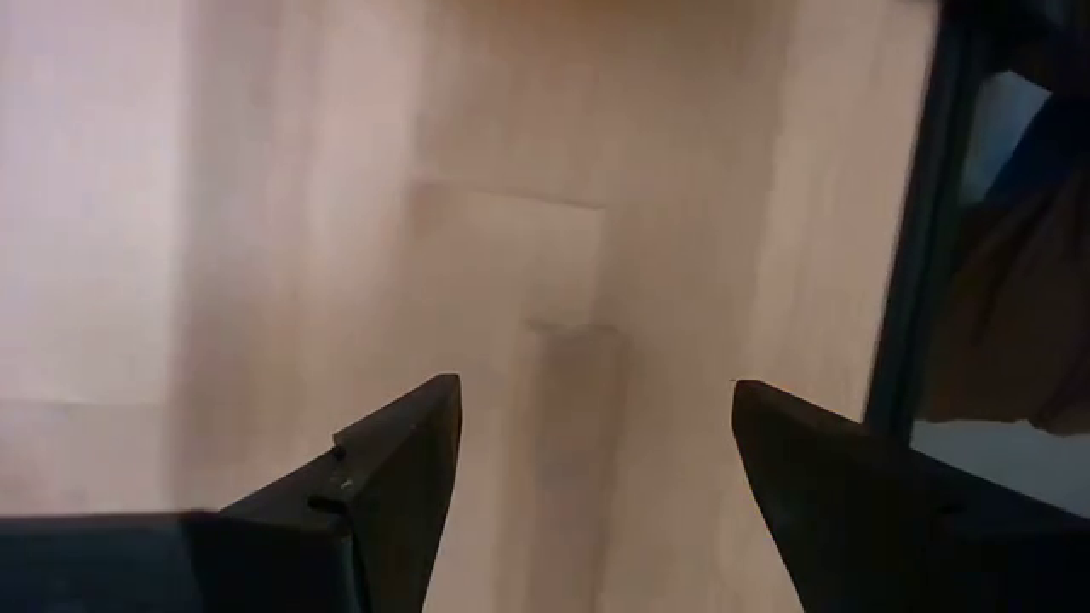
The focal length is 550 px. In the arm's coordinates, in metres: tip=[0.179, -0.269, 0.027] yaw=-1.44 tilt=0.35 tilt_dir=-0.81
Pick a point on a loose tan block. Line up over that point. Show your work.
Loose tan block: at (573, 401)
Going straight down, the gripper lands at: (550, 367)
Error right in the image ≈ 0.006 m
Error up in the image ≈ -0.009 m
Image right, in the arm's axes = (cos(yaw), sin(yaw)) = (cos(-1.44), sin(-1.44)) = (0.130, -0.991)
Image up, in the arm's axes = (-sin(yaw), cos(yaw)) = (0.991, 0.130)
Move = error right × image right + error up × image up = 0.006 × (0.130, -0.991) + (-0.009) × (0.991, 0.130) = (-0.008, -0.007) m
Target = tip + move = (0.179, -0.269) + (-0.008, -0.007) = (0.171, -0.276) m
Length of the move = √((-0.008)² + (-0.007)²) = 0.011 m
Lined up to begin with (within 0.02 m)? 0.011 < 0.02, so yes
